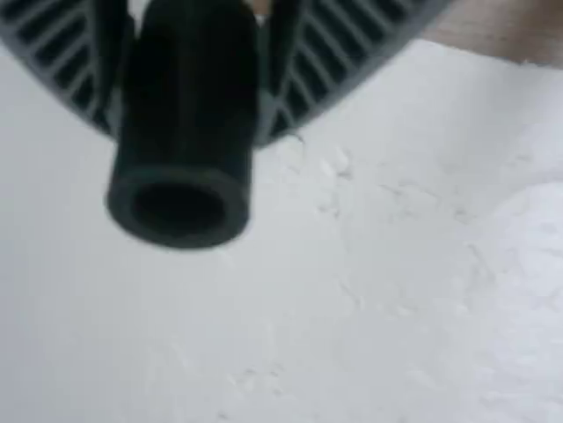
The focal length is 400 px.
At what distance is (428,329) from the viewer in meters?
0.271

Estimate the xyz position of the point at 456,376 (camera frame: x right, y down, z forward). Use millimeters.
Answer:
(114, 113, 273)

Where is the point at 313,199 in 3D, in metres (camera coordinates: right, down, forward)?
(0.016, -0.008, 0.264)

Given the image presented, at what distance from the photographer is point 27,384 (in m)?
0.269

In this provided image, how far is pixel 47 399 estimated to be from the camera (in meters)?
0.270

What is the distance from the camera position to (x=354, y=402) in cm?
27.3

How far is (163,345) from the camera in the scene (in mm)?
269

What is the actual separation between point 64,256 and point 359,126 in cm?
21.2

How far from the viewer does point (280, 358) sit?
0.888 feet

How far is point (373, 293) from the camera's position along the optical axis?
0.269m

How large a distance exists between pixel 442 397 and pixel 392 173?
0.158 m

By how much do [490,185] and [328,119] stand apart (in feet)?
0.376

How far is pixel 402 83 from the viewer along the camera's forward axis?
0.842 ft

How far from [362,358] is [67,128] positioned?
24.8 cm

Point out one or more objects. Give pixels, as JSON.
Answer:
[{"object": "black sleeve", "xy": [183, 150]}]
